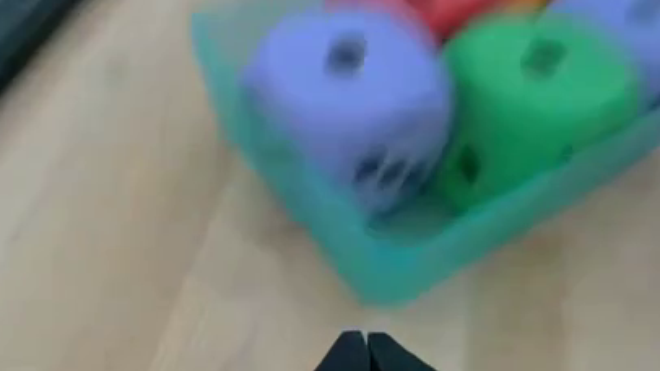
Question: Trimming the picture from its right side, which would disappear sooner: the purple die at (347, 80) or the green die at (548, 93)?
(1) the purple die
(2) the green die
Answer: (2) the green die

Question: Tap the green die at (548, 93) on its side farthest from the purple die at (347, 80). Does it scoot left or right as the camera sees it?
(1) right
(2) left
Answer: (2) left

